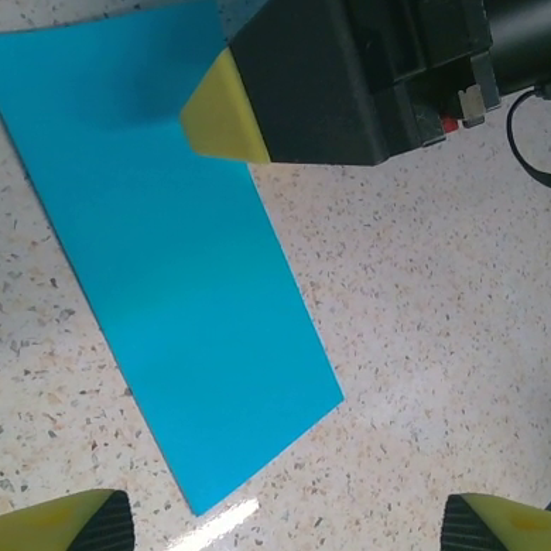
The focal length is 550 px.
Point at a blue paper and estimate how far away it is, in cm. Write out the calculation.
Position in the image: (164, 230)
Opposite edges: (90, 24), (287, 445)
Size in pixels = sqrt((287 - 90)^2 + (445 - 24)^2) = 465 px
Real size: about 19.4 cm
Depth = focal length * real size / size in pixels = 550 * 19.4 / 465 = 22.9 cm
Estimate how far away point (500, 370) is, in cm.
36.3
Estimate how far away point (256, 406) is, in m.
0.242
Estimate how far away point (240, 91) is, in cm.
16.7
